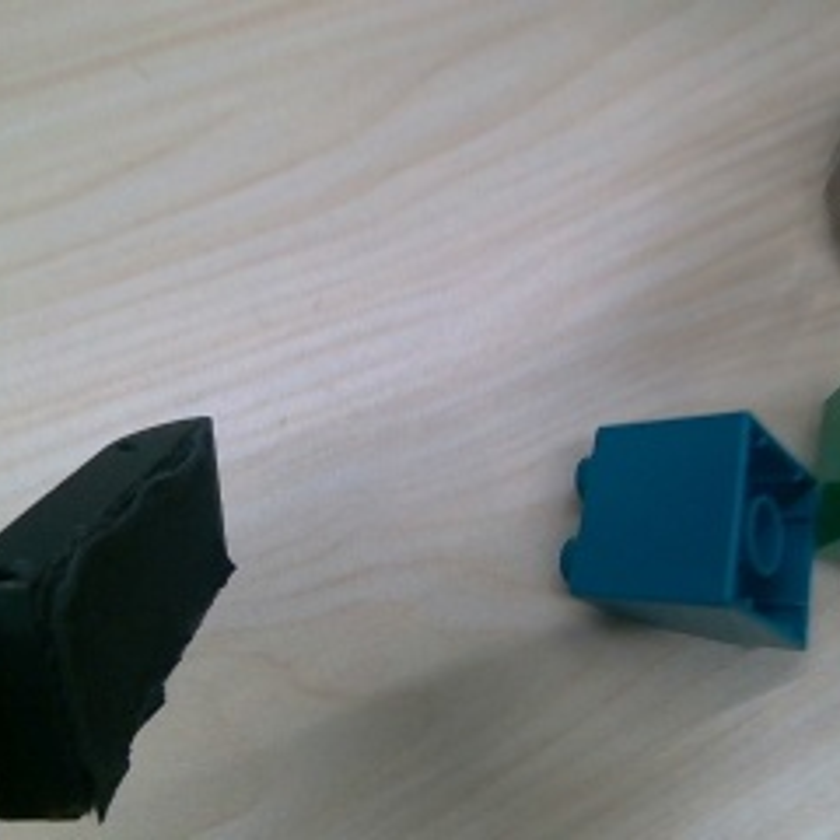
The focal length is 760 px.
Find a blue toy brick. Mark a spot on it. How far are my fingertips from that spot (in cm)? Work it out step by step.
Where the fingertips would meet: at (536, 470), depth ≈ 11.4 cm
Blue toy brick: at (687, 554), depth ≈ 11.8 cm
Forward = object depth - fingertip depth = 11.8 - 11.4 = 0.4 cm
Right of the fingertips ≈ 2.4 cm
Down from the fingertips ≈ 1.3 cm
Straight-line distance = sqrt(forward^2 + right^2 + down^2) = sqrt(0.4^2 + 2.4^2 + 1.3^2) = 2.8 cm
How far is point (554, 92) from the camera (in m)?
0.19
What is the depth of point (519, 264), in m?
0.17
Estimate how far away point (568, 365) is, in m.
0.16
